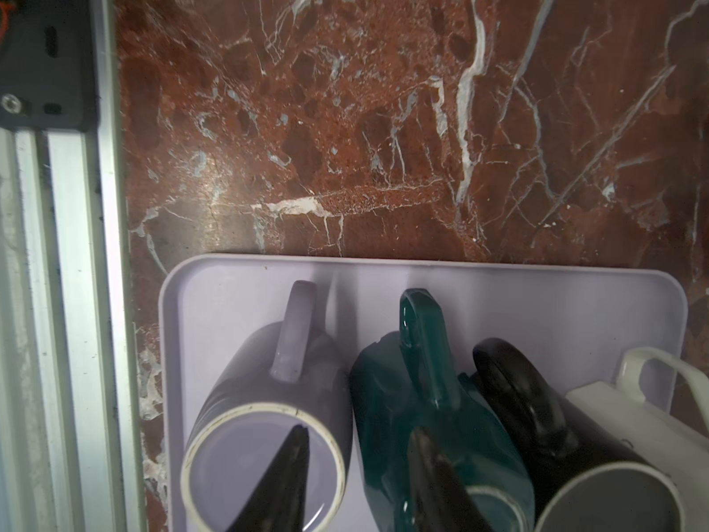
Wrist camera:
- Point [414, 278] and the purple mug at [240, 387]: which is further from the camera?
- Looks like point [414, 278].
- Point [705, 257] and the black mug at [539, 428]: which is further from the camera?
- Looks like point [705, 257].
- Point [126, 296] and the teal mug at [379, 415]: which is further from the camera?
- Looks like point [126, 296].
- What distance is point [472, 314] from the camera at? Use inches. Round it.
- Roughly 9 in from the viewpoint.
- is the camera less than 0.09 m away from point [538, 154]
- nope
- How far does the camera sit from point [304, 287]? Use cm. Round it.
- Estimated at 17 cm.
